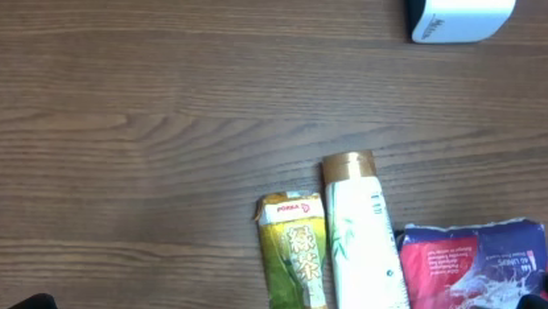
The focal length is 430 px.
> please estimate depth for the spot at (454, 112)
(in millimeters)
I'd estimate 445 mm.
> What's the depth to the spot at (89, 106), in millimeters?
Estimated at 422 mm.
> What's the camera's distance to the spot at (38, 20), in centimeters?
It's about 43.4 cm away.
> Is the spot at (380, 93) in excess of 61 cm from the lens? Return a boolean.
false
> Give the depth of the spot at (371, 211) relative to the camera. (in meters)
I'd estimate 0.373 m.
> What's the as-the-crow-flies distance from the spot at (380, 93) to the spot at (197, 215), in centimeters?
Estimated: 22.3 cm.
